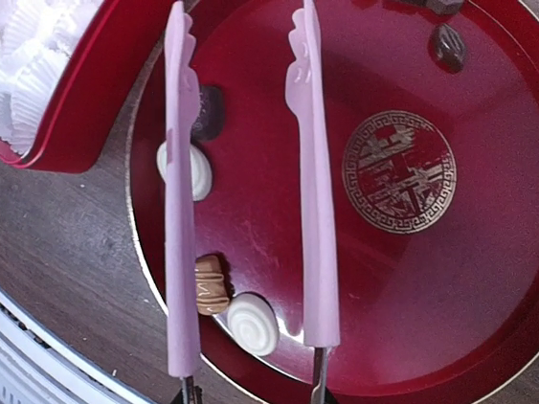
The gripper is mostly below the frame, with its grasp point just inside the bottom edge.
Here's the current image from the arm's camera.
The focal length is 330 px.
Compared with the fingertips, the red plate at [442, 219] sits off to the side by 111 millimeters to the right.
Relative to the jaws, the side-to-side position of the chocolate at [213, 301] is 22 millimeters to the left.
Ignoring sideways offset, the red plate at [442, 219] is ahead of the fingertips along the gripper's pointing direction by 92 millimeters.
